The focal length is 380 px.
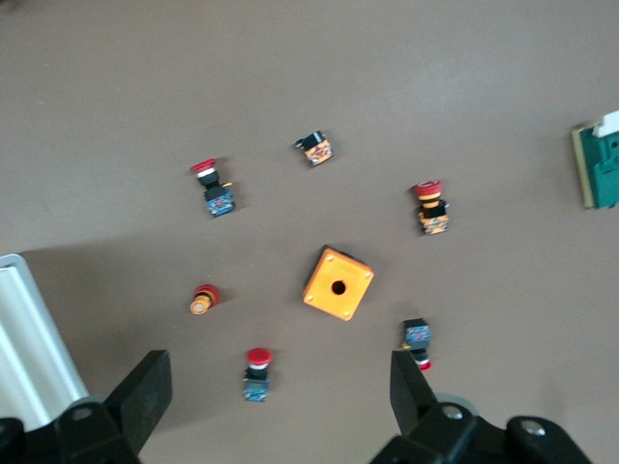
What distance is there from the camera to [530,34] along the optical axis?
0.523 meters

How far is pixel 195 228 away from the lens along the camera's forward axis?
22.05 inches

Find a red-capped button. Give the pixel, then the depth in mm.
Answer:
[255, 372], 582 mm

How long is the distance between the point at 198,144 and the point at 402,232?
328mm

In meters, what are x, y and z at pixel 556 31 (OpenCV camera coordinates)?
(0.344, -0.289, 0.524)

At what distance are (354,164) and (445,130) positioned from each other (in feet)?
0.466

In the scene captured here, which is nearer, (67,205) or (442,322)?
(67,205)

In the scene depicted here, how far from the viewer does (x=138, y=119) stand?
20.68 inches

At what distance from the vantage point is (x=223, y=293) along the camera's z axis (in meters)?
0.582

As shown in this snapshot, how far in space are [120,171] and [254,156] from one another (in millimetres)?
196

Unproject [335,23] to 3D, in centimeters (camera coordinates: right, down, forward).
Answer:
(3.1, -29.2, 51.0)

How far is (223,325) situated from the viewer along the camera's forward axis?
1.945 ft

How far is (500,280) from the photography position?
59.6cm

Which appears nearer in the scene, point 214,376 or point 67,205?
point 67,205

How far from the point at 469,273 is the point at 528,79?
11.67 inches

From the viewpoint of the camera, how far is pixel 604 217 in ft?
1.907

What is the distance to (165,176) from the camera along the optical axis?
0.543 meters
